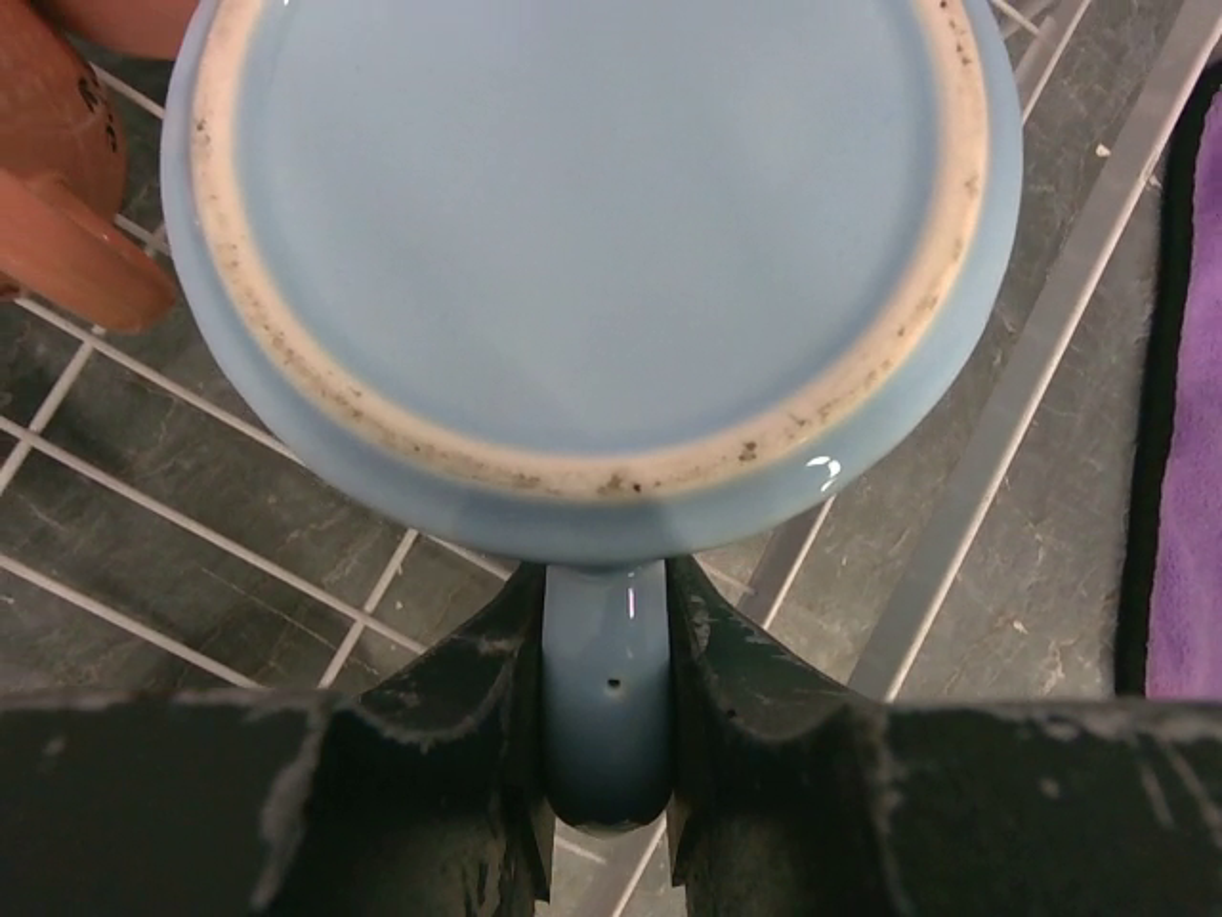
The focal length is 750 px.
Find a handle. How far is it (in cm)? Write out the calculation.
Position in the image: (62, 249)
Opposite edges: (52, 301), (98, 214)
Apparent size = √((98 − 52)² + (301 − 214)²) = 98 px
True size ≈ 1.7 cm
Depth = focal length × true size / apparent size = 750 × 1.7 / 98 = 13.0 cm
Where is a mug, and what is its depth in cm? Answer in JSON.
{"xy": [587, 285], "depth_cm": 8.5}
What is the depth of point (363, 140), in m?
0.087
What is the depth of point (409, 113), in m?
0.088
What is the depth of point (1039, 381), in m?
0.268
